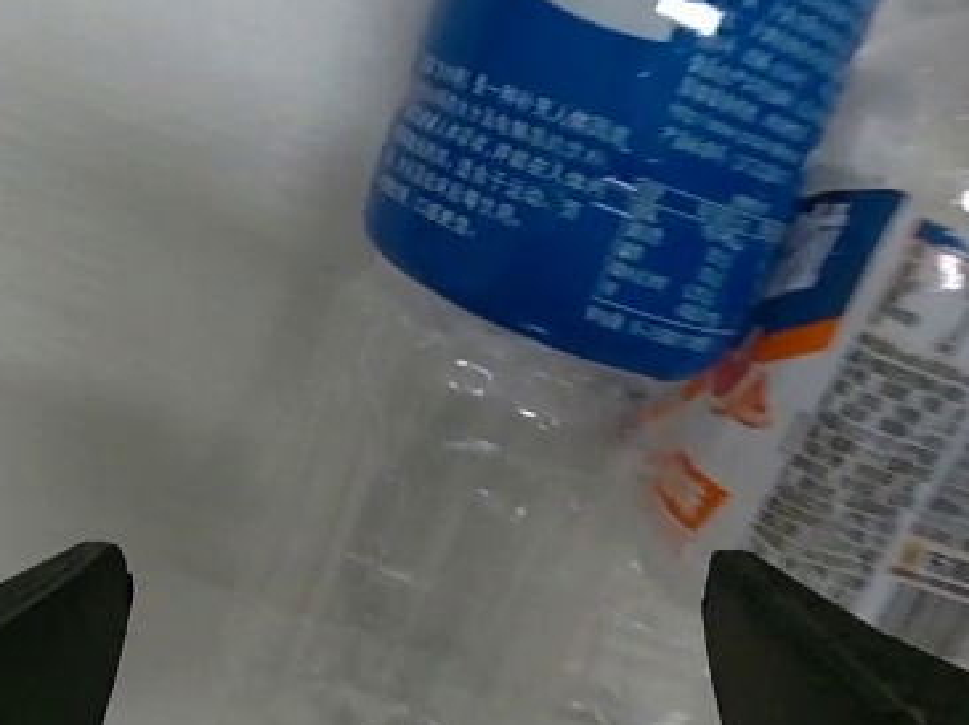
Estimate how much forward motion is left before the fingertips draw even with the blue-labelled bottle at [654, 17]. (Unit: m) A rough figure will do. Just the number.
0.04

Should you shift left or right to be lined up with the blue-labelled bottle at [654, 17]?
right

